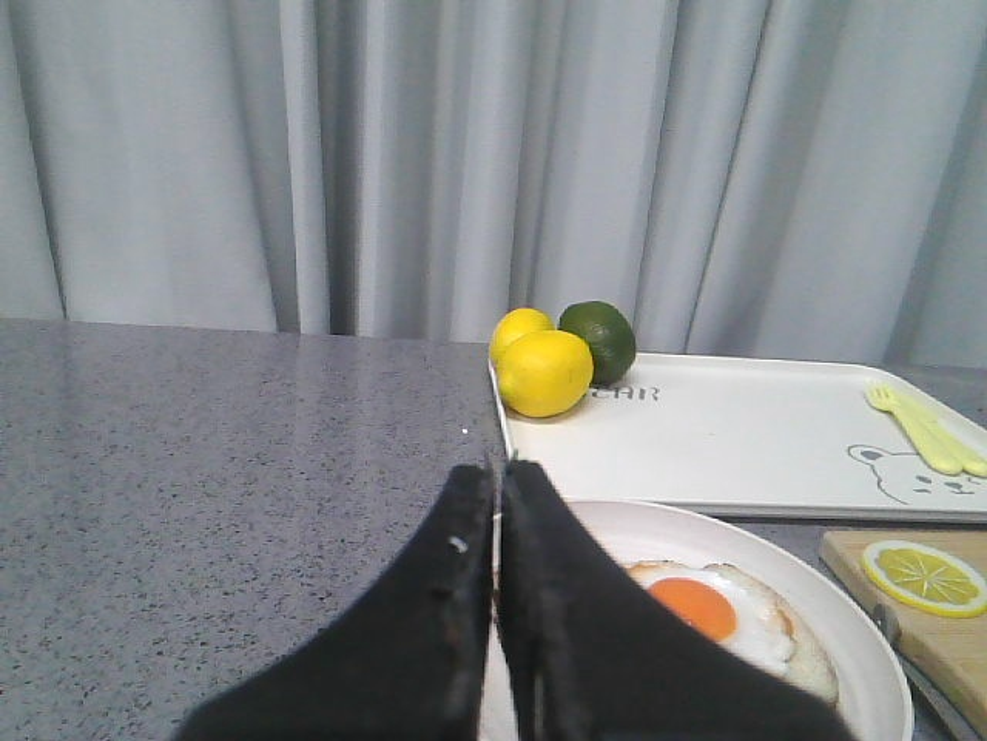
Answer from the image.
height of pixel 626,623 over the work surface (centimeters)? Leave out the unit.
19.1
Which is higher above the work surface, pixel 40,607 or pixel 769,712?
pixel 769,712
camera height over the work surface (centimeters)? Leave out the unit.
23.9
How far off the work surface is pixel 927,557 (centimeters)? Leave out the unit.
2.0
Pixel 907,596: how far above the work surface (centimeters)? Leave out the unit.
2.0
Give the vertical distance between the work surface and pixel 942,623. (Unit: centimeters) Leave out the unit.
1.7
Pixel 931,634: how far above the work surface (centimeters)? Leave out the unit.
1.6
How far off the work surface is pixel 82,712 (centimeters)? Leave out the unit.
0.0
